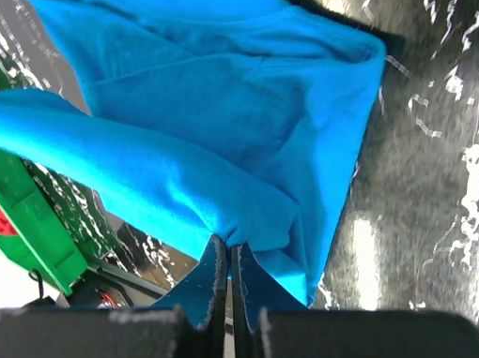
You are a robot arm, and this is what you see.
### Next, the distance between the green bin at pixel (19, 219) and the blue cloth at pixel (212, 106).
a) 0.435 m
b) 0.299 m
a)

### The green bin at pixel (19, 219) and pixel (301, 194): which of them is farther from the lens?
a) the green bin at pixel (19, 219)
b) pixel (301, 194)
a)

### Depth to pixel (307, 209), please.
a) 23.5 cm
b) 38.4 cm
a)

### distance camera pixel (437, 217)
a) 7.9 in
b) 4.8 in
a)

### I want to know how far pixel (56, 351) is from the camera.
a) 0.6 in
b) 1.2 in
b)

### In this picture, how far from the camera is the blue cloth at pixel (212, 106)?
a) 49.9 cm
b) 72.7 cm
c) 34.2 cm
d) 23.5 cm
d)

